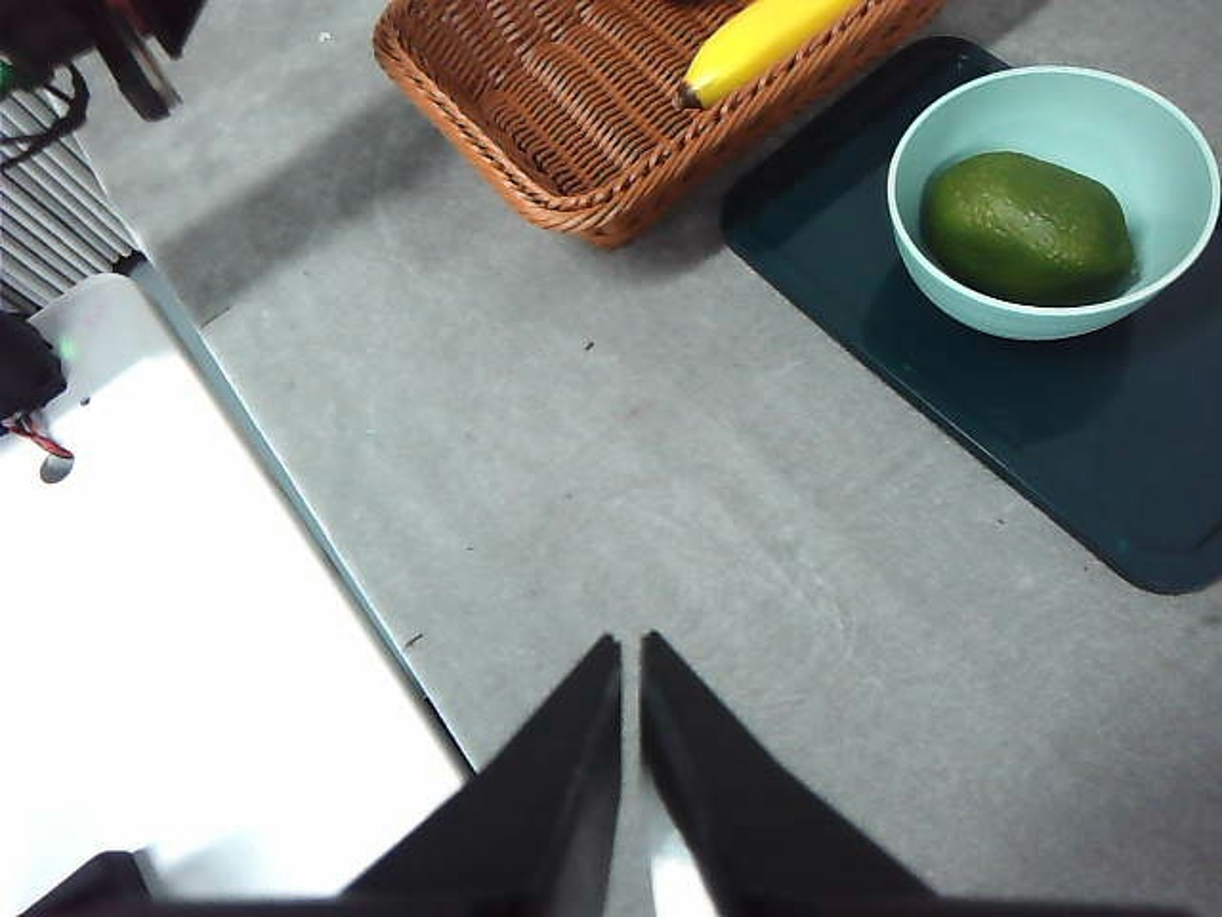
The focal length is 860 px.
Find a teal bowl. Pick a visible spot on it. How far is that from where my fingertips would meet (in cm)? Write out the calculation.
Where the fingertips would meet: at (633, 662), depth ~ 12.3 cm
Teal bowl: at (1144, 136), depth ~ 35.1 cm
Forward = object depth - fingertip depth = 35.1 - 12.3 = 22.8 cm
Right of the fingertips ~ 21.0 cm
Down from the fingertips ~ -16.0 cm
Total distance = sqrt(forward**2 + right**2 + down**2) = sqrt(22.8**2 + 21.0**2 + (-16.0)**2) = 34.9 cm
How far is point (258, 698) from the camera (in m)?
0.379
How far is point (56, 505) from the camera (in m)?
0.440
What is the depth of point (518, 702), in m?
0.358
